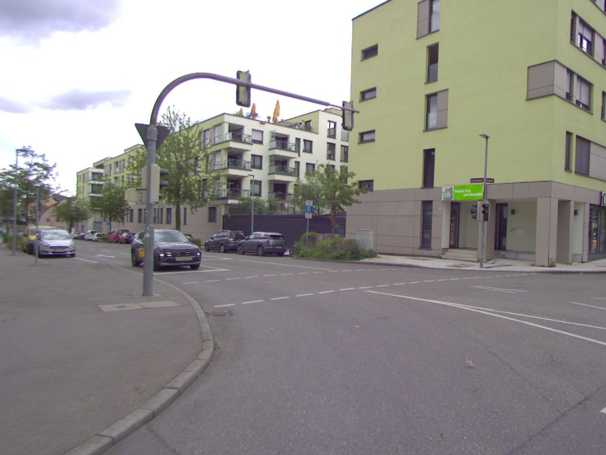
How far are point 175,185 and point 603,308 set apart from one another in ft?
128

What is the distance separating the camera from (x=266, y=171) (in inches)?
1969

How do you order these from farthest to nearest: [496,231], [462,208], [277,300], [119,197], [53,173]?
[119,197] > [53,173] > [462,208] > [496,231] > [277,300]

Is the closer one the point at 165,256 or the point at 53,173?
the point at 165,256

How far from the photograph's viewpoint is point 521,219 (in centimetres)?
2352

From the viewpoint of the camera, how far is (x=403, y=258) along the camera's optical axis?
865 inches

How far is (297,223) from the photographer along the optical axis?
3554 centimetres

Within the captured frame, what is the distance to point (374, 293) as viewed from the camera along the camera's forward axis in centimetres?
1015

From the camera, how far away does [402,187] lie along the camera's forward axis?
2620cm

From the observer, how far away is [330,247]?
77.4ft

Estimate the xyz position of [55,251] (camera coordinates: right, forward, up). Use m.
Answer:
(-14.33, 25.22, -1.36)

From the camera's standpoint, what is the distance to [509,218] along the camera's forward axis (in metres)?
23.9

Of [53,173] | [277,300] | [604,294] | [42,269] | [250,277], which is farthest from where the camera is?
[53,173]

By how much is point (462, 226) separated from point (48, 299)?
2215 cm

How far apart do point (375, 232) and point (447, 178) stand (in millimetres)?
6335

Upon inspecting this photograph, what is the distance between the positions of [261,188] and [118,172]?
44138 millimetres

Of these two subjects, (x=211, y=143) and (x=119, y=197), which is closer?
(x=211, y=143)

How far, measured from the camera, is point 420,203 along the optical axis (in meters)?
25.1

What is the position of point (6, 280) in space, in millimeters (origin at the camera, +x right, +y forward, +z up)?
(-8572, 12650, -1464)

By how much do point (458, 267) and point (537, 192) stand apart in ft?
17.7

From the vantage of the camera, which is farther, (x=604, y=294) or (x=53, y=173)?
(x=53, y=173)

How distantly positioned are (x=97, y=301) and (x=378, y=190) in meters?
21.3

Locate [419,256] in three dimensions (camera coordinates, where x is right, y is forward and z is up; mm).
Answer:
(7197, 25174, -1679)
